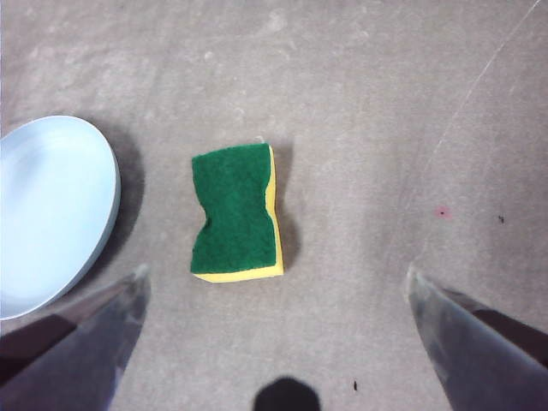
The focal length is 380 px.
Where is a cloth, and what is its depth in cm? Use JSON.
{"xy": [235, 213], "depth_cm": 28.6}
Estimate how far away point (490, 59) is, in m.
0.304
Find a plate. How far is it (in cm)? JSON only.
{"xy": [51, 215], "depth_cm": 37.4}
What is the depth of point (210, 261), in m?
0.279
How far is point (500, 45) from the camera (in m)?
0.305
